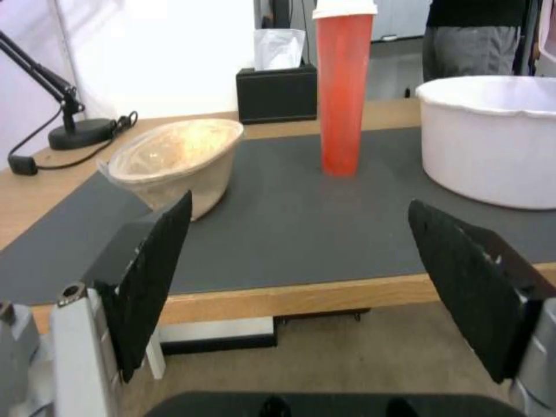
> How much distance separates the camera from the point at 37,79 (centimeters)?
63 cm
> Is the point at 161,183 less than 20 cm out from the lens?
No
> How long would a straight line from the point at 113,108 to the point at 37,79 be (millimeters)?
226 mm
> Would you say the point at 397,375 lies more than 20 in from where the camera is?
Yes
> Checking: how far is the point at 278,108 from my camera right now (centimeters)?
69 cm
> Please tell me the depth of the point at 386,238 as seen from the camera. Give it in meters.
0.30 m
